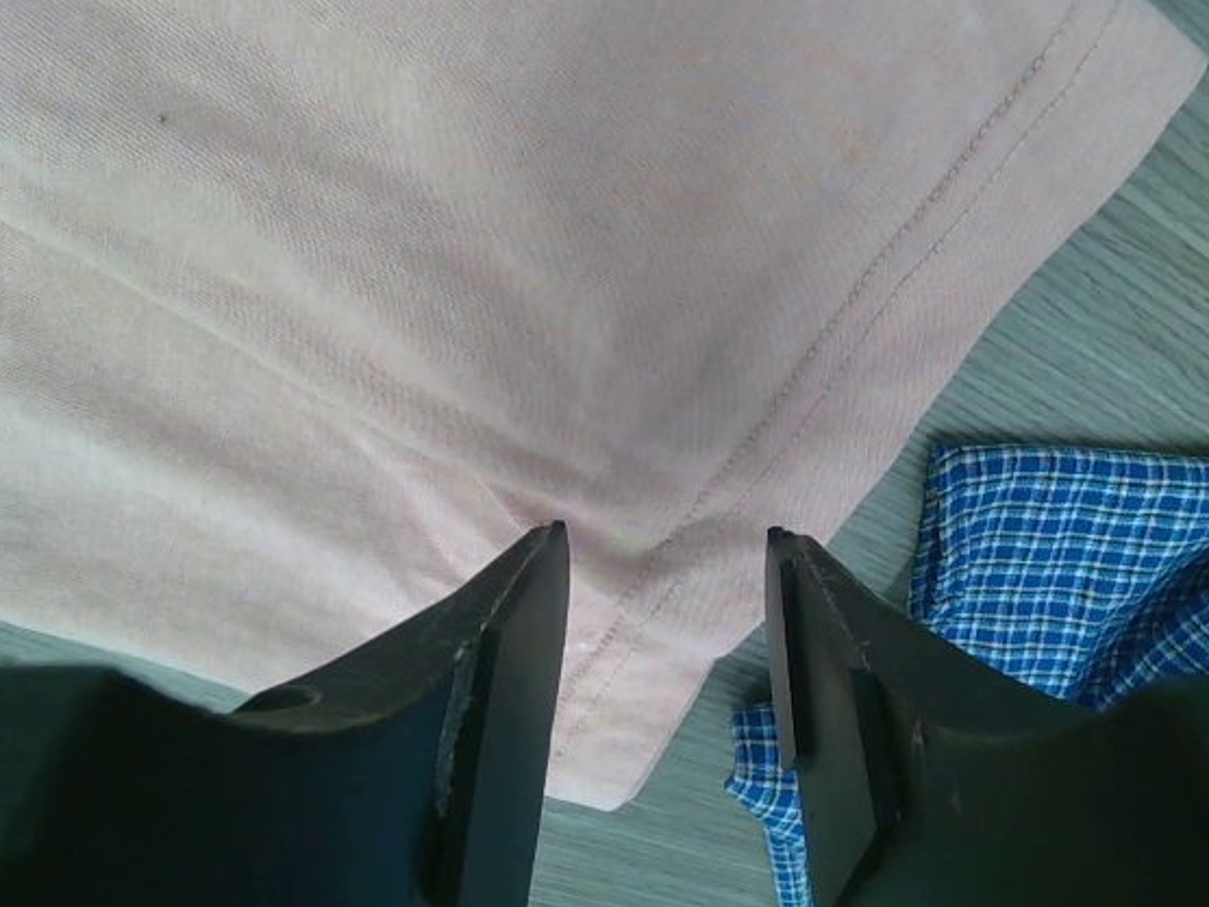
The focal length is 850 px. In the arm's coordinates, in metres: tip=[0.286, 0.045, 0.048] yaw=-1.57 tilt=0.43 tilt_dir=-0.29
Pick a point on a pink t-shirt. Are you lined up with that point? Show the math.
Pink t-shirt: at (422, 209)
Spot straight below the gripper: (655, 475)
Gap right in the image: about -0.040 m
Gap up in the image: about 0.053 m
Image right, in the arm's axes = (cos(yaw), sin(yaw)) = (cos(-1.57), sin(-1.57)) = (0.001, -1.000)
Image up, in the arm's axes = (-sin(yaw), cos(yaw)) = (1.000, 0.001)
Move = gap right * image right + gap up * image up = -0.040 * (0.001, -1.000) + 0.053 * (1.000, 0.001) = (0.053, 0.040) m
Goal = tip + move = (0.286, 0.045) + (0.053, 0.040) = (0.339, 0.085) m
Distance to move = sqrt(0.053^2 + 0.040^2) = 0.066 m
Lined up (within 0.02 m)? 0.066 >= 0.02, so no
